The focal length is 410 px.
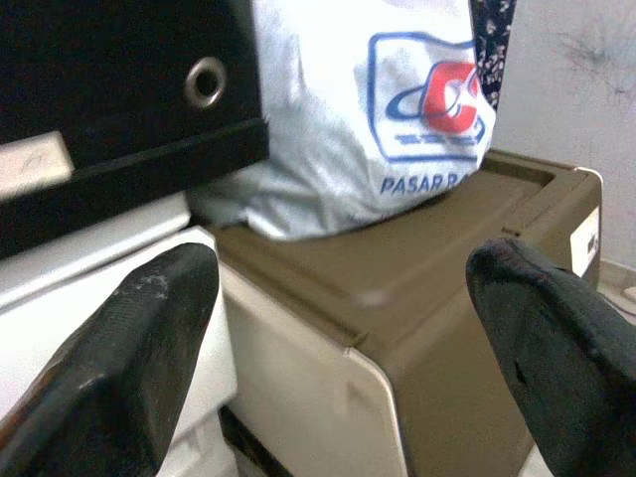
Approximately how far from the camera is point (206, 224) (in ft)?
1.126

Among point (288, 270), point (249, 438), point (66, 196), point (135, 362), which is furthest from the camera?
point (249, 438)

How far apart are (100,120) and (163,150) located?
0.120ft

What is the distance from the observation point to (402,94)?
0.322 meters

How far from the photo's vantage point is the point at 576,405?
63 millimetres

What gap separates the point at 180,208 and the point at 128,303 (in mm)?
217

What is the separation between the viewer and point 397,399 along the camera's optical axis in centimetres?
20.6

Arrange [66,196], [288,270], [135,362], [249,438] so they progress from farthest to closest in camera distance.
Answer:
[249,438] → [288,270] → [66,196] → [135,362]

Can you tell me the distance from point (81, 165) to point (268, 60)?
0.156 m

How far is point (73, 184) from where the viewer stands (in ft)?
0.668

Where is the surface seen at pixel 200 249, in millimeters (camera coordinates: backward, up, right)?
(-93, -2, -28)

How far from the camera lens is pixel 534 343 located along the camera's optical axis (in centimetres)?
7.3

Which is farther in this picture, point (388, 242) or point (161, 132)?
point (388, 242)

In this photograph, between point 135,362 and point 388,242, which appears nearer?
point 135,362

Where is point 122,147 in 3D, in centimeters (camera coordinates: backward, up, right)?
(-21.5, 4.9, -10.6)

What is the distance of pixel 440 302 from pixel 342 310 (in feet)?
0.200

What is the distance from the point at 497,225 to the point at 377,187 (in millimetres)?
111

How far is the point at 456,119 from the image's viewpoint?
34.5cm

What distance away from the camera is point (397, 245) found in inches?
12.80

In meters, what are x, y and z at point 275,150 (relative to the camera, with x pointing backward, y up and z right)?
(-0.303, 0.067, -0.034)

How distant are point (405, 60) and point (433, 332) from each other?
21.3 centimetres

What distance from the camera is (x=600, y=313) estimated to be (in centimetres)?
6.3

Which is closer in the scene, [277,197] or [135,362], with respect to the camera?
[135,362]
